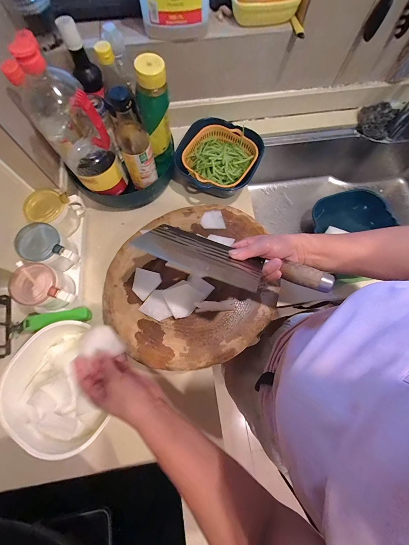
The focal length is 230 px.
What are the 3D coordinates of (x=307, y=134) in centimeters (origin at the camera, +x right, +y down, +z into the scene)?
(31.4, -42.2, 70.3)

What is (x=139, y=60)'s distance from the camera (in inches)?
15.80

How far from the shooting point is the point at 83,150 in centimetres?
49.4

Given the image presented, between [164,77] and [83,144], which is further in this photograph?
[83,144]

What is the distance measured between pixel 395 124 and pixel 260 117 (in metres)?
0.39

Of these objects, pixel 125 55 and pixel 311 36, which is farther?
pixel 311 36

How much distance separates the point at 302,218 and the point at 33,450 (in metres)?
0.91

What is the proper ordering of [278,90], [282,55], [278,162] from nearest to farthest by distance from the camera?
[282,55] → [278,90] → [278,162]

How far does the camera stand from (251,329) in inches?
17.39

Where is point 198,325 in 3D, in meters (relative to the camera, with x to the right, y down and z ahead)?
(-0.011, 0.101, 0.444)

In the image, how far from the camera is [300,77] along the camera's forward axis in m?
0.84

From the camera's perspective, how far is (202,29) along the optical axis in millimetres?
497

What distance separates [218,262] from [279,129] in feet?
2.14

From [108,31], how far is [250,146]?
36.4 centimetres

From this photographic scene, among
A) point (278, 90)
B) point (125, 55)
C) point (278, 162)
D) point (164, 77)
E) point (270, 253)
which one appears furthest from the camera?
point (278, 162)

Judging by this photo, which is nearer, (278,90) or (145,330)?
(145,330)

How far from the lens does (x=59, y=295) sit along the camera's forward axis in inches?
17.76

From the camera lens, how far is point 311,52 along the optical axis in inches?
28.97

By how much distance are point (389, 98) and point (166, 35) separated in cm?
64.4

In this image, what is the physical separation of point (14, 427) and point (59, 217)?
0.41 metres

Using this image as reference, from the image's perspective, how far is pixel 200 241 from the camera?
380 millimetres

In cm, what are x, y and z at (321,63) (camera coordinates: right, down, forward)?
(37.3, -66.7, 73.3)

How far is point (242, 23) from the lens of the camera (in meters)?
0.51
